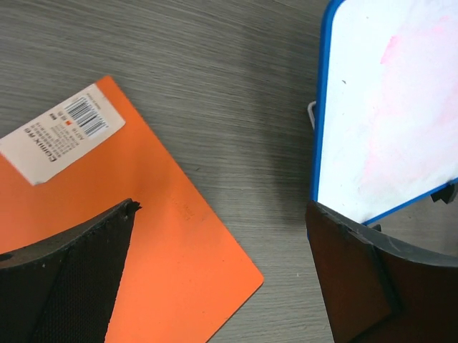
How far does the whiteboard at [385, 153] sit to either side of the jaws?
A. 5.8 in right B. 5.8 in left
A. 5.8 in right
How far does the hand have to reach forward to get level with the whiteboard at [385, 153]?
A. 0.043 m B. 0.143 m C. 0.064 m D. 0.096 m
D. 0.096 m
